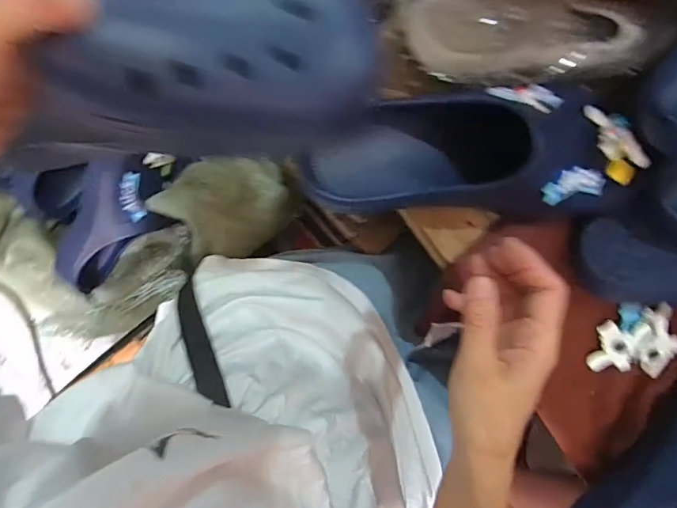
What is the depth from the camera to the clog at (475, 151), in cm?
38.8
